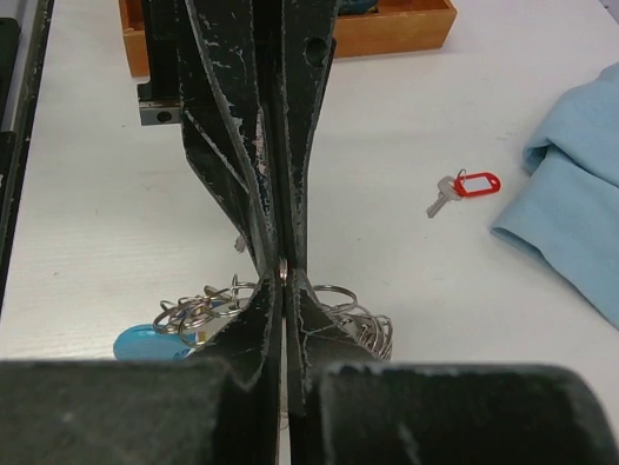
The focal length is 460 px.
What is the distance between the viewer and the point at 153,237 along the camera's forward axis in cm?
35.3

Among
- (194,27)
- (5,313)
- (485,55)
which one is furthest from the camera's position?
(485,55)

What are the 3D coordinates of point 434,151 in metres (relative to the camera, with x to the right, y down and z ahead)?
(0.120, -0.078, 0.443)

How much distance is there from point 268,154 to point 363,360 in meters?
0.090

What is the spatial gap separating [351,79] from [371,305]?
25.1 centimetres

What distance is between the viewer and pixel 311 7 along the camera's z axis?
0.140m

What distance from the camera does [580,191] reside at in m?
0.383

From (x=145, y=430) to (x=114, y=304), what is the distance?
1.049 feet

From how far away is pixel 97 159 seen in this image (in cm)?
38.2

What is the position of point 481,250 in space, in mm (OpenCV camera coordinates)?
(145, 15, 392)

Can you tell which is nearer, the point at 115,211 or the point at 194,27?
the point at 194,27

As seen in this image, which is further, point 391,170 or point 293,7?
point 391,170

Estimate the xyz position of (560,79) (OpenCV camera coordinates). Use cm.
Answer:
(28.8, -17.5, 53.0)

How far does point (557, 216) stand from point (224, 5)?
1.120 ft

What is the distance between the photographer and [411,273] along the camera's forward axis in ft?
1.215

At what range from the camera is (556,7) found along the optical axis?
609mm

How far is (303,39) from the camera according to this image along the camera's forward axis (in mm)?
142

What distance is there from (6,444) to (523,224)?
1.311 ft

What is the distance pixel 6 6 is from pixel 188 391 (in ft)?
1.923

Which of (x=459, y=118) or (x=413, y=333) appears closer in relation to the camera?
(x=413, y=333)

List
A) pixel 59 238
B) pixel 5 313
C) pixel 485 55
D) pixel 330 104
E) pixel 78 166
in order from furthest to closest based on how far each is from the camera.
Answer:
pixel 485 55, pixel 330 104, pixel 78 166, pixel 59 238, pixel 5 313

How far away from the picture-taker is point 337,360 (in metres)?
0.078

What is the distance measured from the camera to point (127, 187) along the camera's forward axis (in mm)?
372
